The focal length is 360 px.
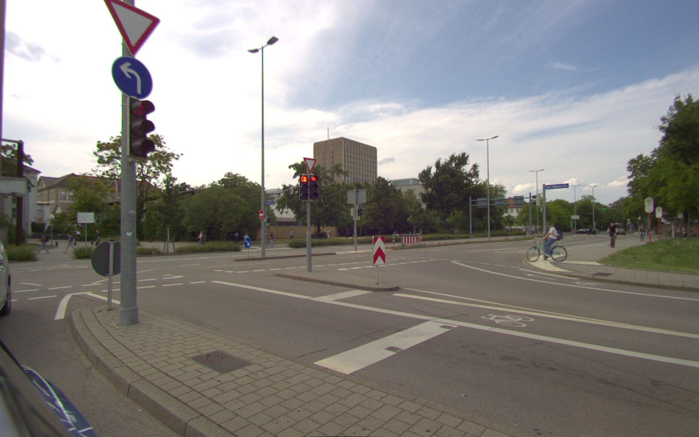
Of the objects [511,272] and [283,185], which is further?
[283,185]

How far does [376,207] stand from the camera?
219ft

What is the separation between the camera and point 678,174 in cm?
4730

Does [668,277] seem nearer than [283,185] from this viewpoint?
Yes

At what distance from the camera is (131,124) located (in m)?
4.96

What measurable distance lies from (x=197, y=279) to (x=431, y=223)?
2710 inches

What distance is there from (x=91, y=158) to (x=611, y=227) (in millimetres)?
64583

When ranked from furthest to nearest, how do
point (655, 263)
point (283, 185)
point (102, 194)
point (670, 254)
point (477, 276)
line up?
point (102, 194), point (283, 185), point (670, 254), point (655, 263), point (477, 276)

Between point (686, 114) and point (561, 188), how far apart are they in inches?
503

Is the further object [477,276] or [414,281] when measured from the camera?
[477,276]

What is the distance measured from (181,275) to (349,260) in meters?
8.44

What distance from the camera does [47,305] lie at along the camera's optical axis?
740 cm

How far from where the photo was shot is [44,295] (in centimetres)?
884

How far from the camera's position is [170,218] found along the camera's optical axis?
30.3m

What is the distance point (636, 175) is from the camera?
59351 mm

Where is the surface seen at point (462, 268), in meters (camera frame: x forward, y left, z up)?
(14.51, -4.72, -2.01)

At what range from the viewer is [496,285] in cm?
1050

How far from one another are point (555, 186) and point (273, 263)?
13.9 m

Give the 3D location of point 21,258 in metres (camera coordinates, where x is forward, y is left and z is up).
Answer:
(24.55, 21.80, -2.72)

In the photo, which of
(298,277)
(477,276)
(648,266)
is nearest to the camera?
(298,277)

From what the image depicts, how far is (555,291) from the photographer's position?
9712mm

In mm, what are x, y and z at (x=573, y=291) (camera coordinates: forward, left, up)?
(9557, -6037, -1909)

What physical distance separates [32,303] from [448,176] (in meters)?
78.1
